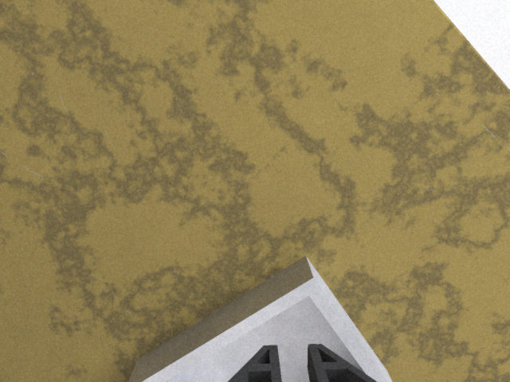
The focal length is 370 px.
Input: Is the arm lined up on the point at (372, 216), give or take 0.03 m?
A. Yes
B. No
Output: B
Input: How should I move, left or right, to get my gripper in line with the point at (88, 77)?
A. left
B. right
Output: A
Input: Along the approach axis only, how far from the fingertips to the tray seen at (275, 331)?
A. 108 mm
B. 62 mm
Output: A
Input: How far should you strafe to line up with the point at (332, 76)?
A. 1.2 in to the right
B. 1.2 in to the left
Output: A
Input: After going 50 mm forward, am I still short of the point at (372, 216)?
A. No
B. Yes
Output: B
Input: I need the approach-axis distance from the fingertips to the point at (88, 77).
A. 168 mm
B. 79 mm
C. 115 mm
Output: C
